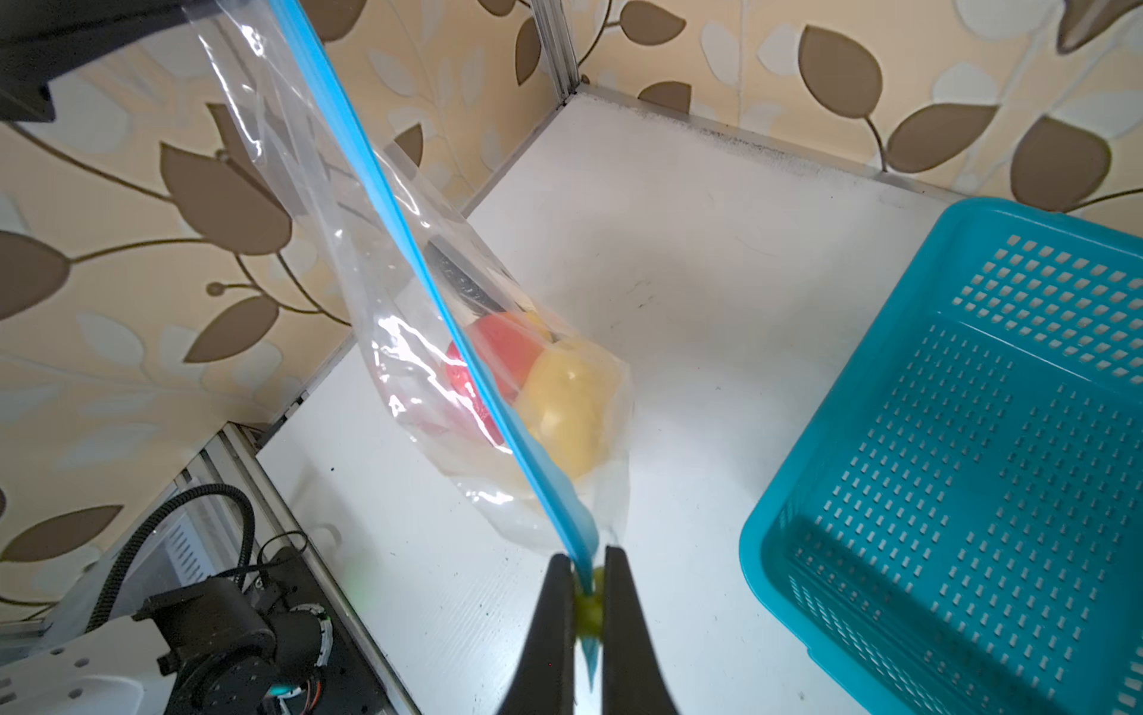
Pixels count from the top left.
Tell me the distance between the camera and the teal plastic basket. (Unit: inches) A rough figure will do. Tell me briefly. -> Around 13 inches.
